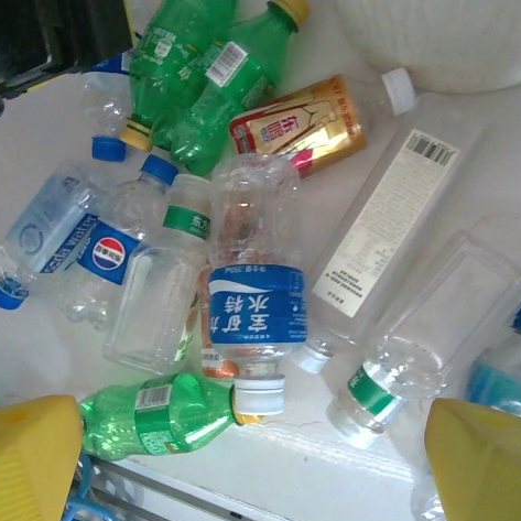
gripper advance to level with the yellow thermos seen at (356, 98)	Yellow thermos not found
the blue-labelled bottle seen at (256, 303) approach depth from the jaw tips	14.5 cm
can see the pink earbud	False
